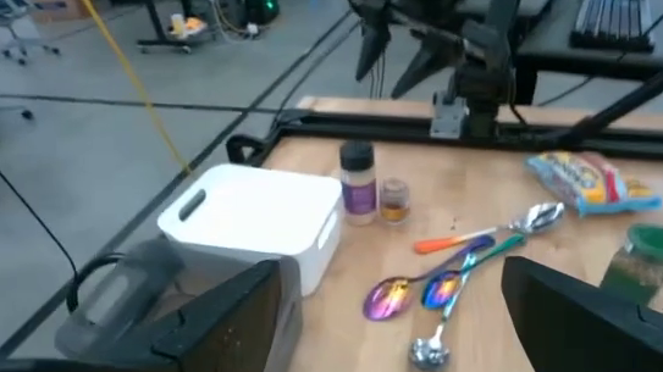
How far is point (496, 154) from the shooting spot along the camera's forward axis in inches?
25.65

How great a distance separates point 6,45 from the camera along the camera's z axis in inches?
185.15

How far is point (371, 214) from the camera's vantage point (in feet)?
1.78

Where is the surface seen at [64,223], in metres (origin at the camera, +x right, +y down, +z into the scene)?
(-1.367, 0.196, 2.077)

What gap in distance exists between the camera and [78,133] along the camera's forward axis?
292.5cm

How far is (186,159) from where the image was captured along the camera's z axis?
7.973 ft

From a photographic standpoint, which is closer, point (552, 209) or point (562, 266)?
point (562, 266)

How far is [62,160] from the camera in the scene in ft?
8.62

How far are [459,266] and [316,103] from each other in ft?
1.74

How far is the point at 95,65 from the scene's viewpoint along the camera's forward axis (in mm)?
4132

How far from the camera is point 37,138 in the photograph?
293.7cm

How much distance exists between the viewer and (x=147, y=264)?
0.45 m

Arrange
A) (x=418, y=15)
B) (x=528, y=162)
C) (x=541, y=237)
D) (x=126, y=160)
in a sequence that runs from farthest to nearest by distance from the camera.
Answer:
1. (x=126, y=160)
2. (x=528, y=162)
3. (x=541, y=237)
4. (x=418, y=15)

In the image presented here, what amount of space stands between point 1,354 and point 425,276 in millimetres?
1730

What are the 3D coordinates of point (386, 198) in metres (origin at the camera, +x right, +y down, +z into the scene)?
(0.074, 0.017, 0.524)

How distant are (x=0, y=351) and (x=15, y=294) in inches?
11.96

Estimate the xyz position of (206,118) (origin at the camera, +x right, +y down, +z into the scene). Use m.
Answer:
(-0.875, -0.472, 2.862)

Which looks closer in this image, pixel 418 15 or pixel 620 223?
pixel 418 15

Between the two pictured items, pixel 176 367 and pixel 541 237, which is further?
pixel 541 237

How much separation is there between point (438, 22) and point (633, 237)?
275mm

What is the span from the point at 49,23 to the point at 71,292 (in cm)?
559.8

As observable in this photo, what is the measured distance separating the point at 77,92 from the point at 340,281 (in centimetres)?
393.7

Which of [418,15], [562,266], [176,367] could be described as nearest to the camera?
[176,367]
